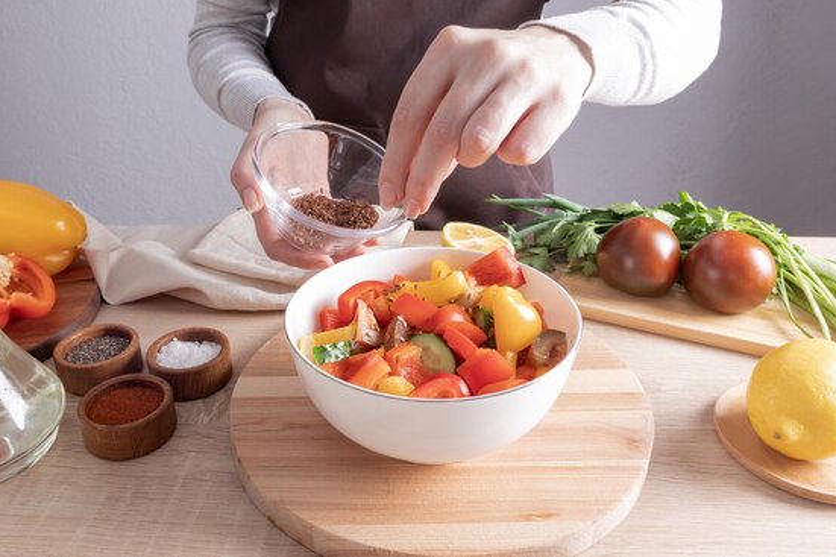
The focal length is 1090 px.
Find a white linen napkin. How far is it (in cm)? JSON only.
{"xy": [196, 264], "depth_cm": 86.5}
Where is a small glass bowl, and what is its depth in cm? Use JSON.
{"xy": [325, 173], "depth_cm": 82.7}
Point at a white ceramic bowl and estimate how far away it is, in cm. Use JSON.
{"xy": [427, 415], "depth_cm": 60.2}
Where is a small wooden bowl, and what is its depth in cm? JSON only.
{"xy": [132, 430], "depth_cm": 66.4}
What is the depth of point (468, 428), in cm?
60.8
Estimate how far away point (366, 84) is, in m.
0.98
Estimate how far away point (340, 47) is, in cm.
96.3
